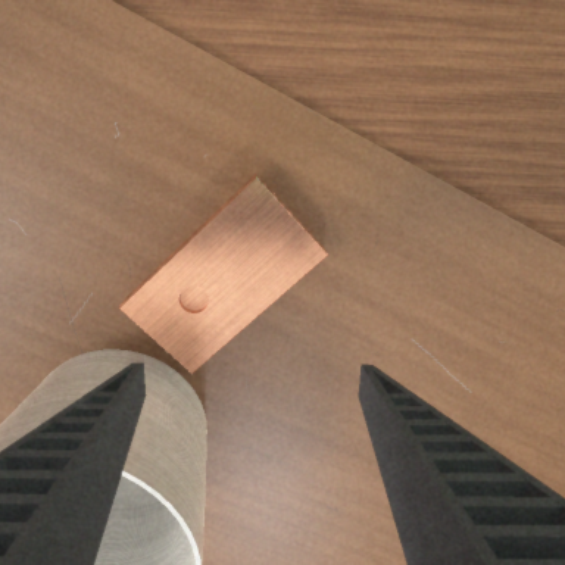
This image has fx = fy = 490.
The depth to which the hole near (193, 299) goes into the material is 0.003 m.
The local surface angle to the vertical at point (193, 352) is 90°.
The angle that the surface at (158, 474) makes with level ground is 87°.
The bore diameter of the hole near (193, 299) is 0.013 m.
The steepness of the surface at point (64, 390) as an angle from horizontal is 86°.
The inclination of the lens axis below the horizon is 71°.
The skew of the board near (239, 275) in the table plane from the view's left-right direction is 42°.
